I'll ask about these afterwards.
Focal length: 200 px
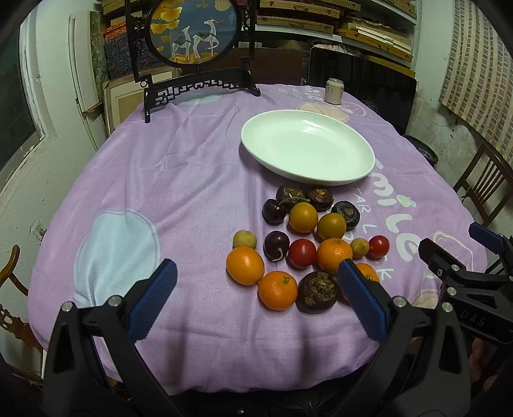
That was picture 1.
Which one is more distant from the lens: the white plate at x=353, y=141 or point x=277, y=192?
the white plate at x=353, y=141
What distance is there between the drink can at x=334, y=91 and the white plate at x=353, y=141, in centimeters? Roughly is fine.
32 centimetres
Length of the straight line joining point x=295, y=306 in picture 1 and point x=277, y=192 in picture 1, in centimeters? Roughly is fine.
15 centimetres
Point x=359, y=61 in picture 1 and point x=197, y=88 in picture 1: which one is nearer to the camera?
point x=197, y=88 in picture 1
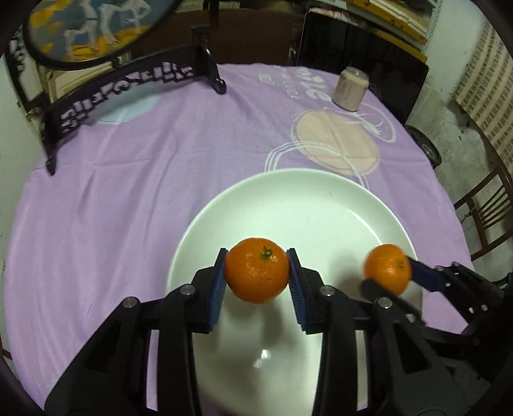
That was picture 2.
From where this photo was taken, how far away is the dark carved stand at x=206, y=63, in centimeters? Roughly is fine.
31 centimetres
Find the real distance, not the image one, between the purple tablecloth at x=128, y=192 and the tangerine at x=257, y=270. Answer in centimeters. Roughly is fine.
20 centimetres
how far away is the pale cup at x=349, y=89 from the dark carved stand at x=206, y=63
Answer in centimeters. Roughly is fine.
29 centimetres
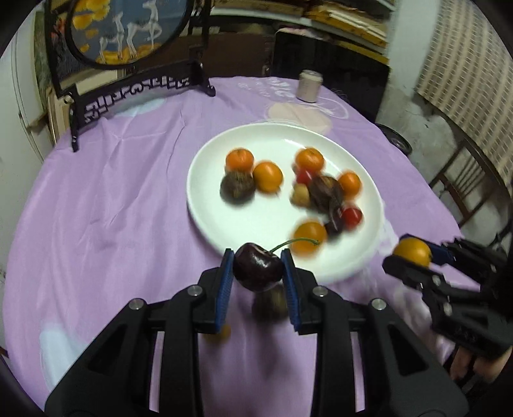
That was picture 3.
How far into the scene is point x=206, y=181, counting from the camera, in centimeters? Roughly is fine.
24 centimetres
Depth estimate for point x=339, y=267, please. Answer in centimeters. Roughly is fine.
18 centimetres
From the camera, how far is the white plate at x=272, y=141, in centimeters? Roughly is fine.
31 centimetres
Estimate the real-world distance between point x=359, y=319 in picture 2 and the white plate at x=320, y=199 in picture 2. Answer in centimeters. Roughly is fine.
16 centimetres
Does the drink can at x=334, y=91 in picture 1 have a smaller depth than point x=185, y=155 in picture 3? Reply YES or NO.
NO
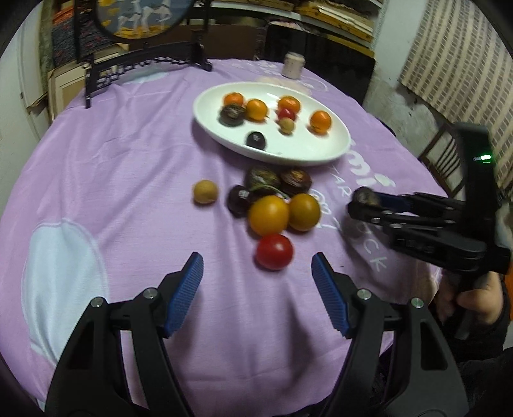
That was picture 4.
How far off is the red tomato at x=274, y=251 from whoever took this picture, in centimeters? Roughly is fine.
15 centimetres
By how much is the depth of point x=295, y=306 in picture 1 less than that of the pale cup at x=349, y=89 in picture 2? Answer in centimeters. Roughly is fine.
15 centimetres
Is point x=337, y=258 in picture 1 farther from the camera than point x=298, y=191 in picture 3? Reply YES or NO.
NO
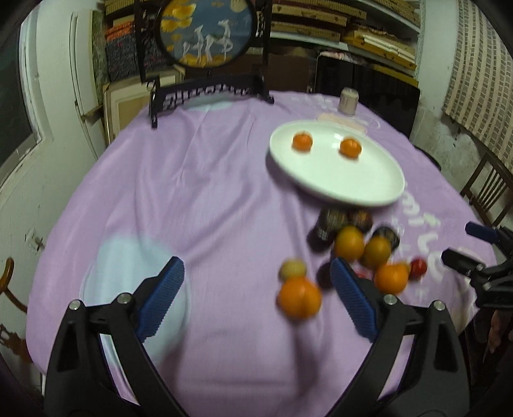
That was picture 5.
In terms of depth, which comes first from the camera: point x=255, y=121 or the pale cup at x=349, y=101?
point x=255, y=121
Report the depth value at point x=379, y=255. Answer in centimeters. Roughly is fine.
18 centimetres
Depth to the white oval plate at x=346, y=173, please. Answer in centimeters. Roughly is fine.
32 centimetres
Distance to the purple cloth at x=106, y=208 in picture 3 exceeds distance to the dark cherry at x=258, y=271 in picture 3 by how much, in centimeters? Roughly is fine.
10 centimetres
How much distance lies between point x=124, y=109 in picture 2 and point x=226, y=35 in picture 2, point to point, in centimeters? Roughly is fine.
75 centimetres
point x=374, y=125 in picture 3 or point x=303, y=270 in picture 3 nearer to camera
point x=303, y=270 in picture 3
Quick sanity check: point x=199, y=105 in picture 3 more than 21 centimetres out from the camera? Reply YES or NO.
YES
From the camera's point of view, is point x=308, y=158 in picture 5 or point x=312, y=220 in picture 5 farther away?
point x=308, y=158 in picture 5
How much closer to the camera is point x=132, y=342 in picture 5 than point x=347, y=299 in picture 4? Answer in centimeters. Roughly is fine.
3 centimetres
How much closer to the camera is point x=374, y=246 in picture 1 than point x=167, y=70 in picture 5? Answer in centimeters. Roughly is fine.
73 centimetres
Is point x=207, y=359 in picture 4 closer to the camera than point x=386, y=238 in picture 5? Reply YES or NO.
YES
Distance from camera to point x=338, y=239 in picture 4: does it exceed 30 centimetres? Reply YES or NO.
NO
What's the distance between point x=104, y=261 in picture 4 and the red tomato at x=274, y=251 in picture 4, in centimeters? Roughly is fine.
15 centimetres
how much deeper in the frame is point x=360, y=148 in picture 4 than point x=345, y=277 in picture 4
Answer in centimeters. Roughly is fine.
24 centimetres
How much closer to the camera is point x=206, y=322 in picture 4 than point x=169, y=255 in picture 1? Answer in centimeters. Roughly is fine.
8 centimetres
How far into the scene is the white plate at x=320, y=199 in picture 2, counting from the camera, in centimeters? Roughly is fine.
21 centimetres
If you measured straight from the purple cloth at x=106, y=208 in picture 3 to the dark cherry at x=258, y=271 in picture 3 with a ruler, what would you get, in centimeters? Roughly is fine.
22 centimetres
